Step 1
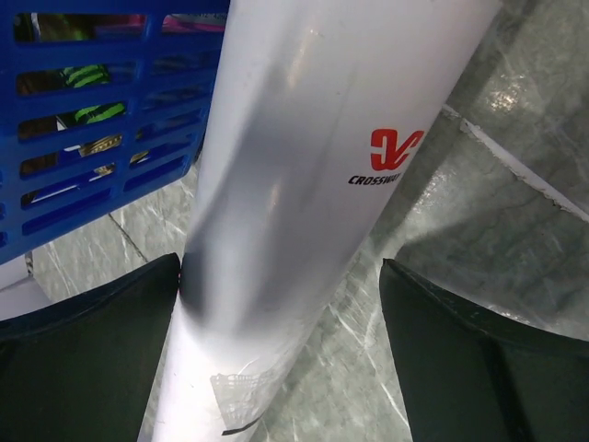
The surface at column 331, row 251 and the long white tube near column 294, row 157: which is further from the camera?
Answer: the surface at column 331, row 251
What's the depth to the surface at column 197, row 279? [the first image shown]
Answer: ~12.7cm
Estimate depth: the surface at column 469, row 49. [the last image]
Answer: ~8.8cm
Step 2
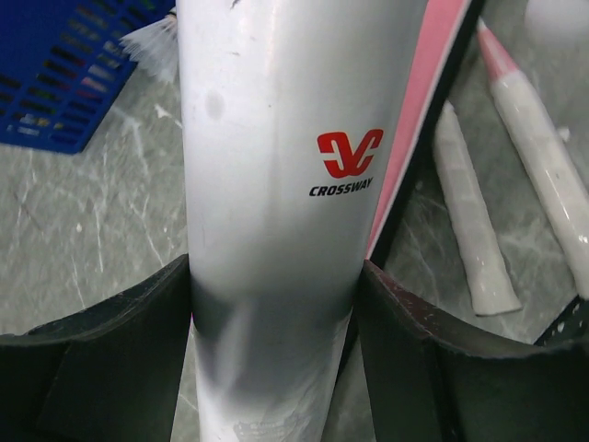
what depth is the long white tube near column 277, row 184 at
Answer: ~9.4cm
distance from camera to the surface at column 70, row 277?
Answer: ~43.7cm
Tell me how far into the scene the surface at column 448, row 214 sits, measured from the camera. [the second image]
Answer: ~27.5cm
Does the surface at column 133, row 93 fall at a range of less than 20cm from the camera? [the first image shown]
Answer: yep
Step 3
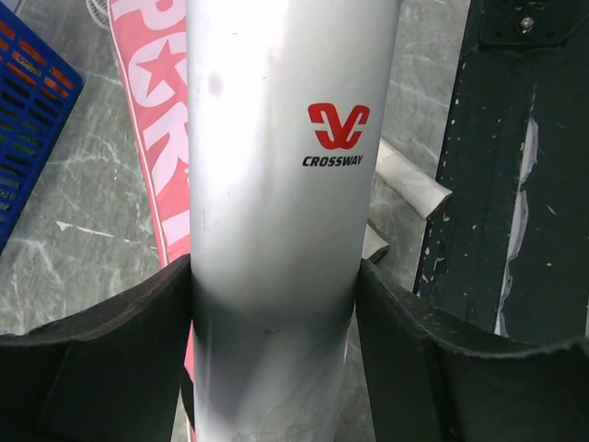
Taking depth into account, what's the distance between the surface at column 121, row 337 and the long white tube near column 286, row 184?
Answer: ~5.4cm
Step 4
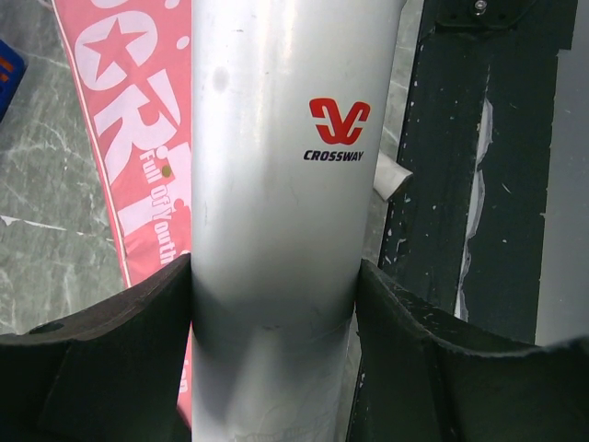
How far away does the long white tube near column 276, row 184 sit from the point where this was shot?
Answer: ~9.9cm
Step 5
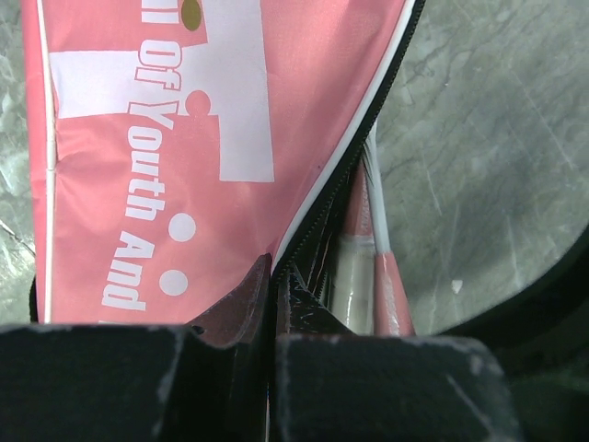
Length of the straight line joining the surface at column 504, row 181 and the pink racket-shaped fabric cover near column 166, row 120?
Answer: ~21.1cm
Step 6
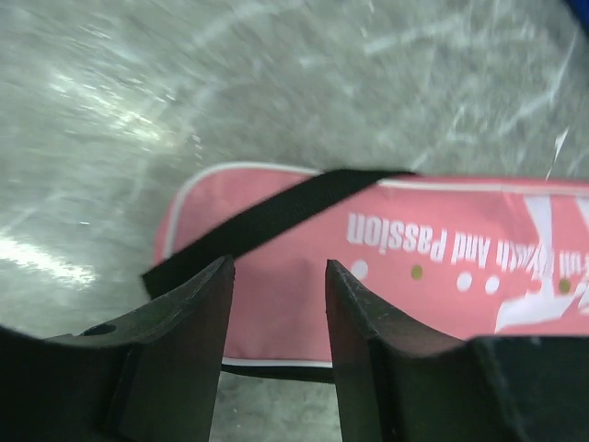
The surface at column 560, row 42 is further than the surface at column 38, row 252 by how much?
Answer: ~11.9cm
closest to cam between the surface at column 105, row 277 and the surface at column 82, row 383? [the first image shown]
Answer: the surface at column 82, row 383
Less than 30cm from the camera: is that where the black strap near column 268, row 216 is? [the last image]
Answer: yep
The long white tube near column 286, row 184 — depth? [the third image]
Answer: ~9.8cm
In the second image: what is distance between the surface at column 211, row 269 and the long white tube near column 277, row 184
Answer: ~3.6cm
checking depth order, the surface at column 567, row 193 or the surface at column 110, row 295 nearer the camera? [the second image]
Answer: the surface at column 567, row 193
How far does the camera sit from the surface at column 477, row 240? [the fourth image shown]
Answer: ~28.4cm
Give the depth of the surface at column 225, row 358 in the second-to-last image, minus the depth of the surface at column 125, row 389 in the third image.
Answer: -3.8cm
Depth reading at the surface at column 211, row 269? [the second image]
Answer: ~11.1cm
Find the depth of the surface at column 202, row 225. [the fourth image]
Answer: ~11.2cm
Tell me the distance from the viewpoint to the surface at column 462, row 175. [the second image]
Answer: ~26.7cm
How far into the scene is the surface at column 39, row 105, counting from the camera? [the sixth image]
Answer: ~15.6cm
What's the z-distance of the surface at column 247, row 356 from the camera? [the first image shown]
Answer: ~13.6cm
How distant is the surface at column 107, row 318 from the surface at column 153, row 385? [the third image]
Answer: ~2.6cm
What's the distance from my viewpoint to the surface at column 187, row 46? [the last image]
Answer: ~17.8cm
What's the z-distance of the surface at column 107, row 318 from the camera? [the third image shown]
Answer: ~8.3cm
